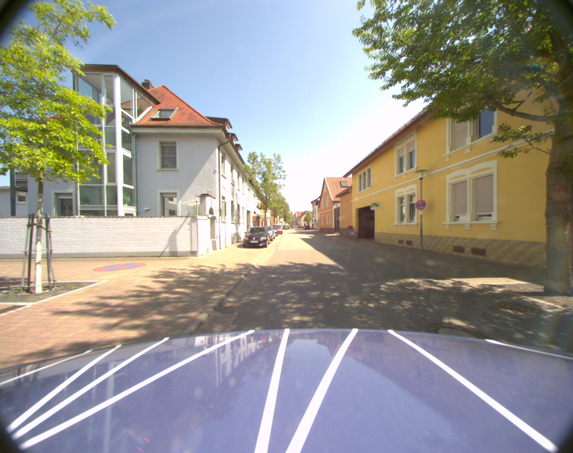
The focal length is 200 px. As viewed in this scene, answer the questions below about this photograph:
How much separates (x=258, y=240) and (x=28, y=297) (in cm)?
971

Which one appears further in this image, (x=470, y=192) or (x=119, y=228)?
(x=119, y=228)

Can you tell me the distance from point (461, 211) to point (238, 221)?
16.1 meters

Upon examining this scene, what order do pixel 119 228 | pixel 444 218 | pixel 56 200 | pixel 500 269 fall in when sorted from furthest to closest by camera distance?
pixel 56 200, pixel 444 218, pixel 119 228, pixel 500 269

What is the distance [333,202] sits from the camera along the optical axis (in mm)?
32353

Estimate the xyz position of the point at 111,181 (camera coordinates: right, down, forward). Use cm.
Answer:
(-1116, -302, 1278)

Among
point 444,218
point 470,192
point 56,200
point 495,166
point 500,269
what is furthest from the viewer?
point 56,200

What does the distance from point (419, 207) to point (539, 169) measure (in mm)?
4835

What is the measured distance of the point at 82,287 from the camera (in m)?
5.37

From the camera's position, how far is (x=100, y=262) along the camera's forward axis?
899 cm

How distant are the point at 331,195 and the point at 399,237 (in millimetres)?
19915

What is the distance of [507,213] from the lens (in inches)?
287

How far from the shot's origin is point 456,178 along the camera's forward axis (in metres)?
9.33

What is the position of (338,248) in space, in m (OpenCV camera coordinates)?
(3.39, 1.31, 13.49)

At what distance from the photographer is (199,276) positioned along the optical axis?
6.67m

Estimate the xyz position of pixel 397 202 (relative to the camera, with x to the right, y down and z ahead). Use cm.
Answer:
(771, -182, 1417)

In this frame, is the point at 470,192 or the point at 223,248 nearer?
the point at 470,192

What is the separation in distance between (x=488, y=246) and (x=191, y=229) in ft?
41.2

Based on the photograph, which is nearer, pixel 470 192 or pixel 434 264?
pixel 434 264

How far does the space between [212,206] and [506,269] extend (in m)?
13.0

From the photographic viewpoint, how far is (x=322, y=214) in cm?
3927

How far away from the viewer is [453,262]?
8.09 meters

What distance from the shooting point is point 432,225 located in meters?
10.9
